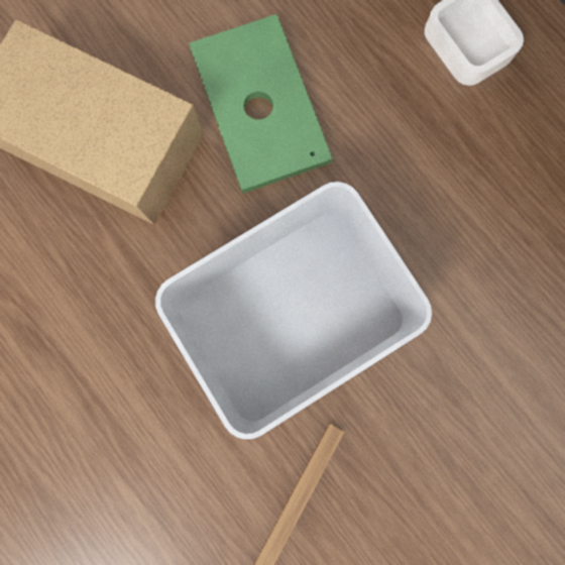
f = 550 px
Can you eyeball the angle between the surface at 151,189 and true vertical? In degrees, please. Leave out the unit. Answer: 1
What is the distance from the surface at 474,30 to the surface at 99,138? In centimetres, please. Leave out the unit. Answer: 37
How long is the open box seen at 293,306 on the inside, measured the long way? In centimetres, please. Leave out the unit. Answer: 17
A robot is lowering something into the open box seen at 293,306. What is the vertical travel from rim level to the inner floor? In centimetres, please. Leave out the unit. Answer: 8
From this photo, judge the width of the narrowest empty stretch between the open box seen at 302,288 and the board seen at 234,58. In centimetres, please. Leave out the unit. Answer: 4
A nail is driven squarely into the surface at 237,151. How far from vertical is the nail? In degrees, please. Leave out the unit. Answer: 0
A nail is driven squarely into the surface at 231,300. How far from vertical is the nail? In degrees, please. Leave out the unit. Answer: 0
